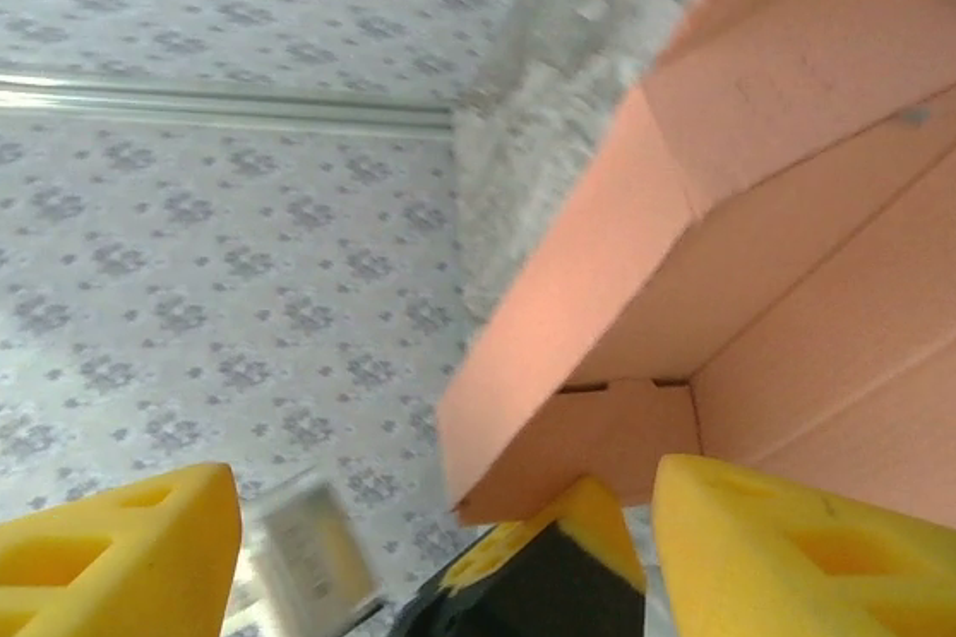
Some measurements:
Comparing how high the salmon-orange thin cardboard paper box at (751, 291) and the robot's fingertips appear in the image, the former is higher.
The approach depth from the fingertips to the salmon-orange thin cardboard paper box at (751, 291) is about 114mm.
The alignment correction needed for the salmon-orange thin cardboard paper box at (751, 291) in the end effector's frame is 98mm right and 32mm down.
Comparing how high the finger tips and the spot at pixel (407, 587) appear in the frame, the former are higher.
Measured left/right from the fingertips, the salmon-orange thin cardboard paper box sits 98mm right.
